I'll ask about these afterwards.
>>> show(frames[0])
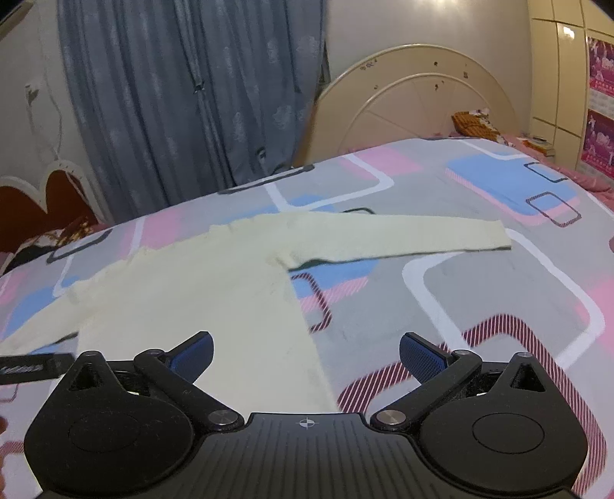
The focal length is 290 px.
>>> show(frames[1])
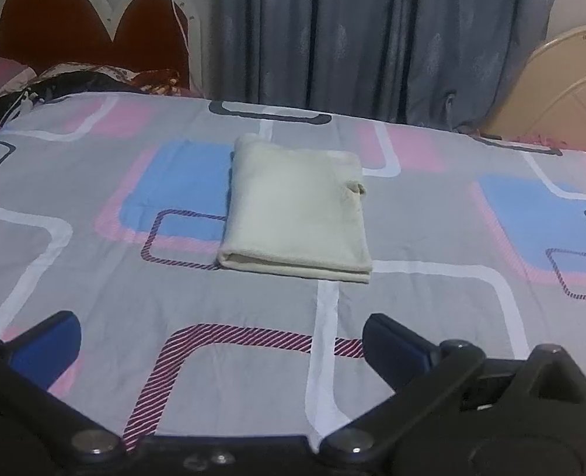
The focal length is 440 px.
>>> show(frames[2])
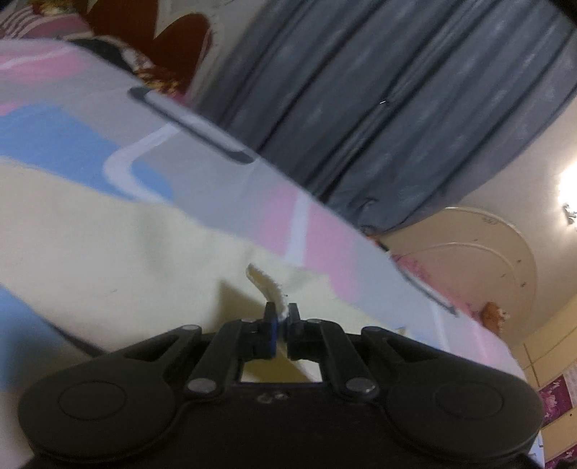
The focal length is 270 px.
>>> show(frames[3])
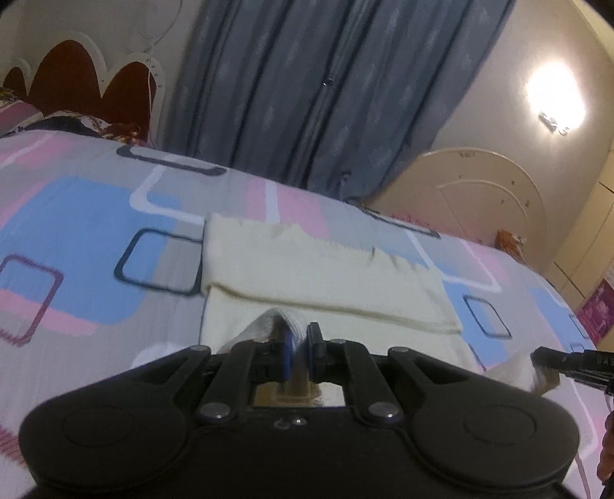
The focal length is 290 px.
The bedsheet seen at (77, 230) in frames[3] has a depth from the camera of 28.7 cm.
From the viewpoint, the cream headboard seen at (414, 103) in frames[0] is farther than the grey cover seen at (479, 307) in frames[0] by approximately 114.6 cm.
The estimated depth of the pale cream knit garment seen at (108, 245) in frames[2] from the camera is 17.8 cm.
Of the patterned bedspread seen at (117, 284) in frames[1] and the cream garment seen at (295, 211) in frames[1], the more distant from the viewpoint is the cream garment.
